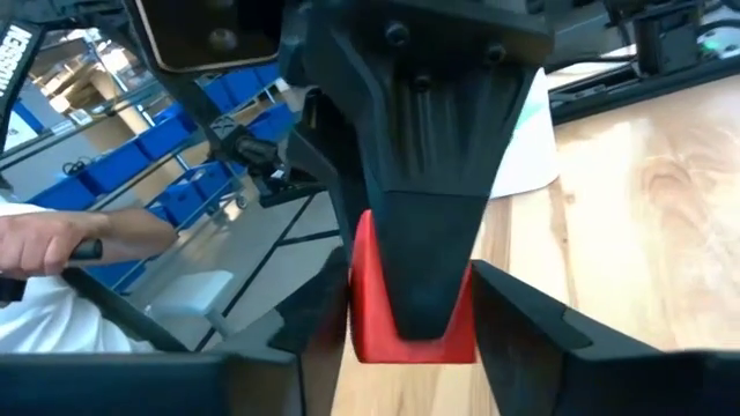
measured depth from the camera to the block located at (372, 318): 0.09 m
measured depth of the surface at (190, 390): 0.04 m
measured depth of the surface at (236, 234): 3.03 m
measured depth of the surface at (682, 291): 0.23 m
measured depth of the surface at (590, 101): 0.44 m
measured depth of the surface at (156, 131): 2.82 m
